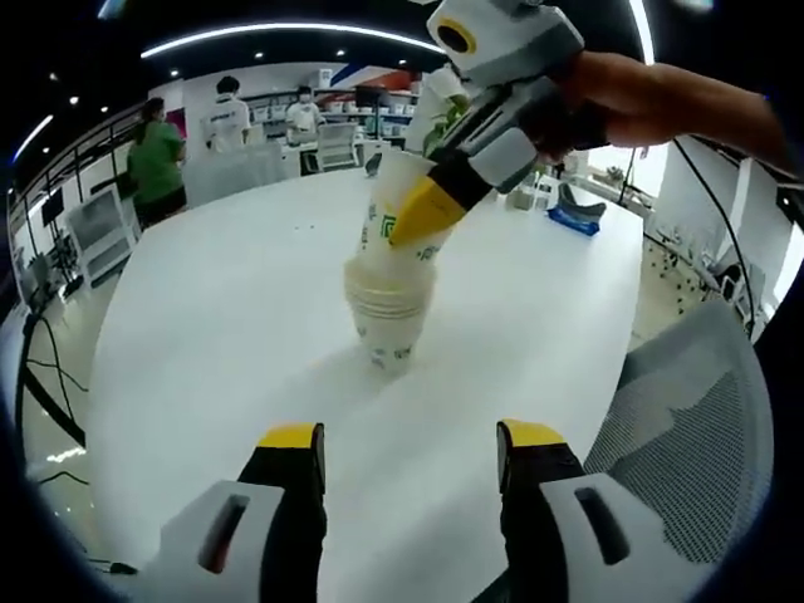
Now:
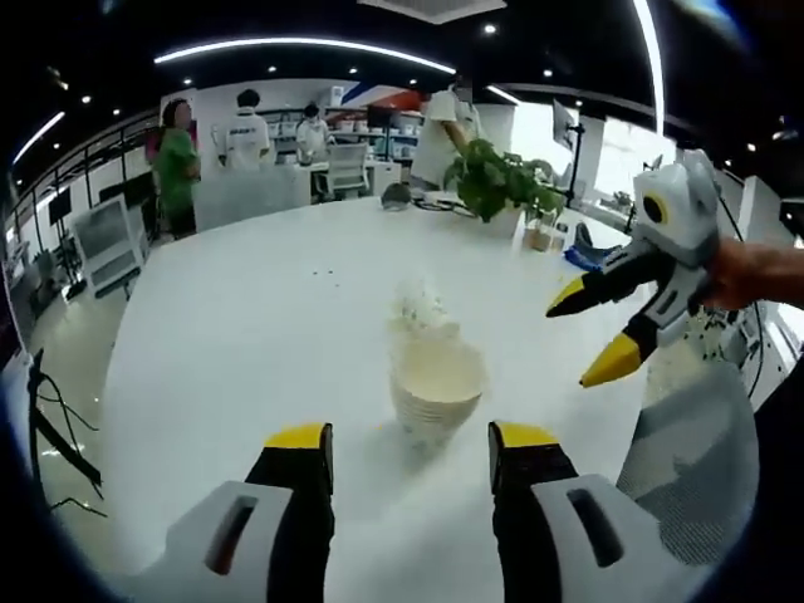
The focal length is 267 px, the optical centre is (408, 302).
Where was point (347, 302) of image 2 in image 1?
[326, 250]
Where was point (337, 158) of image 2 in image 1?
[325, 137]
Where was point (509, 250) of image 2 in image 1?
[493, 210]
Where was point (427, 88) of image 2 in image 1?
[418, 67]
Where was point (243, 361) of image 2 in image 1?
[224, 306]
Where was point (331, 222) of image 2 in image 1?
[316, 190]
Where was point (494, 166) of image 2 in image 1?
hidden
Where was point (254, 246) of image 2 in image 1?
[242, 215]
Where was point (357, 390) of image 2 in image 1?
[328, 321]
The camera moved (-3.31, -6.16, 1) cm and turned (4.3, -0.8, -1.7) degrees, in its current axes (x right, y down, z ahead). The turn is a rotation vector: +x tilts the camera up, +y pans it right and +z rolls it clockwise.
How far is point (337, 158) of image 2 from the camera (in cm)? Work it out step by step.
Match in image 1: (325, 137)
Lens distortion: too large to triangulate
Depth by eye ≈ 260.8 cm
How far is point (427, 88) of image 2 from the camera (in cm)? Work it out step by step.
Match in image 1: (418, 67)
Lens distortion: too large to triangulate
Depth by eye ≈ 488.4 cm
